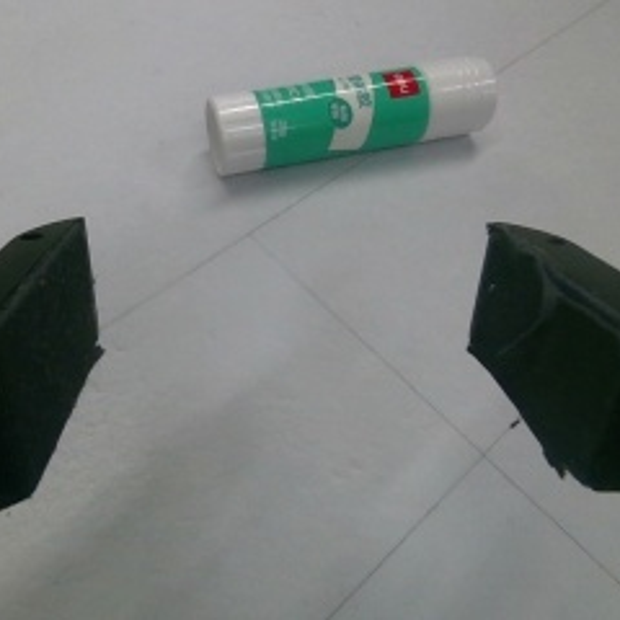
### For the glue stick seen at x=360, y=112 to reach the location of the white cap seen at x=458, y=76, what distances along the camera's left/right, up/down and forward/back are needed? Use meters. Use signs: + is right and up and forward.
[+0.034, +0.014, +0.005]

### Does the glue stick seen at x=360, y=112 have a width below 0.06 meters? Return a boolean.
true

